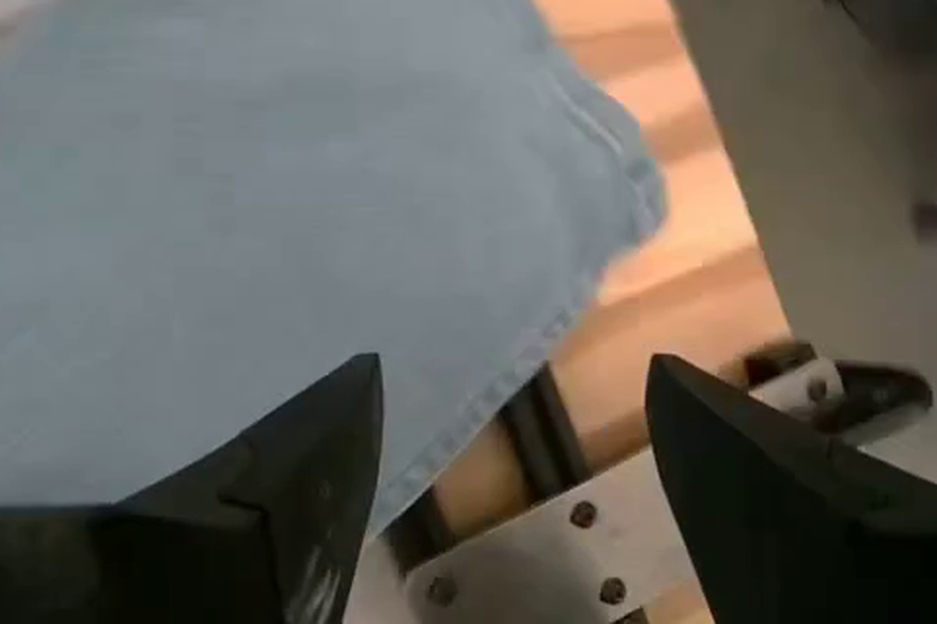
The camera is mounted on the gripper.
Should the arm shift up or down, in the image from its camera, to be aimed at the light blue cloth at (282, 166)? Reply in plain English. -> Looks like up.
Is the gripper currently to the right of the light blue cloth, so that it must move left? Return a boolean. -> true
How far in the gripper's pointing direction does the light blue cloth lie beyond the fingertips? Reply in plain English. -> Approx. 12.8 cm.
